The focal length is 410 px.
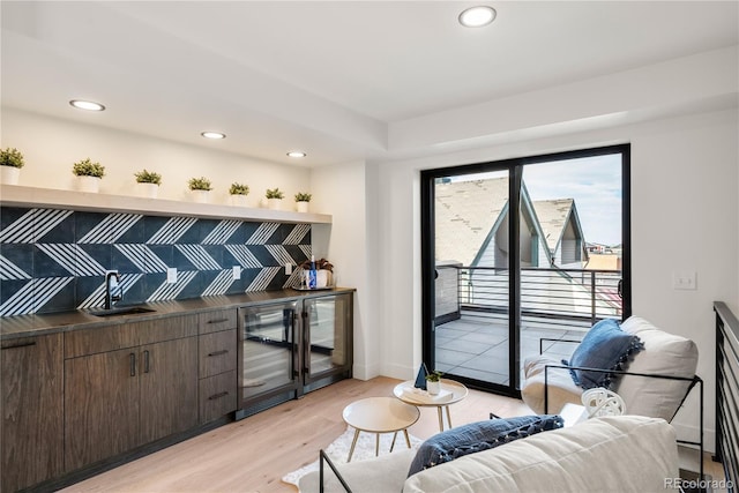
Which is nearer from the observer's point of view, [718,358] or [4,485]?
[4,485]

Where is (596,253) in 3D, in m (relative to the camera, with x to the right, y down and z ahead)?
(1.80, 0.05, 3.23)

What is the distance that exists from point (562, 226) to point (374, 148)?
5.71 feet

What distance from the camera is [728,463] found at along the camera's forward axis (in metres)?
1.86

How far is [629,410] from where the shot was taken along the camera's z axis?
1.85 m

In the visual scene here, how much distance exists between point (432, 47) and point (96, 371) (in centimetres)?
270

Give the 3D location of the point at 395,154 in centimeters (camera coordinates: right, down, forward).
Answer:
(25, -87, 384)

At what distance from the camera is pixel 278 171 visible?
421cm

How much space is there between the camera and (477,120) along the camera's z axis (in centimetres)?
325

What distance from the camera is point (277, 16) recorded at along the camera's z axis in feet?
6.69

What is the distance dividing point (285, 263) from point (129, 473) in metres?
2.25

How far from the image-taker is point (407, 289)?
4.09 m

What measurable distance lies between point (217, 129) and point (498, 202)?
8.06 ft

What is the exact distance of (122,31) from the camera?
2.00 metres

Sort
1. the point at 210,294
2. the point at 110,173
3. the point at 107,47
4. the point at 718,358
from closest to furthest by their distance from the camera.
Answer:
the point at 107,47 → the point at 718,358 → the point at 110,173 → the point at 210,294

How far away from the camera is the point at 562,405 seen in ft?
7.47

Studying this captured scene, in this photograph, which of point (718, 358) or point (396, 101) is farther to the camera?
point (396, 101)

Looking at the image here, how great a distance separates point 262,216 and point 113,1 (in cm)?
198

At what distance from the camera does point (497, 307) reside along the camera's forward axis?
147 inches

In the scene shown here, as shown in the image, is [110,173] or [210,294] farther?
[210,294]

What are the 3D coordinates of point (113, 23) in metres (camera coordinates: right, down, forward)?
(-1.23, -1.08, 1.96)

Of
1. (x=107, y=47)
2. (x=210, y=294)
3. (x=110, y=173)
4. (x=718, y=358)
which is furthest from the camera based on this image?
(x=210, y=294)

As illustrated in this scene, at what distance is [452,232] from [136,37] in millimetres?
2961
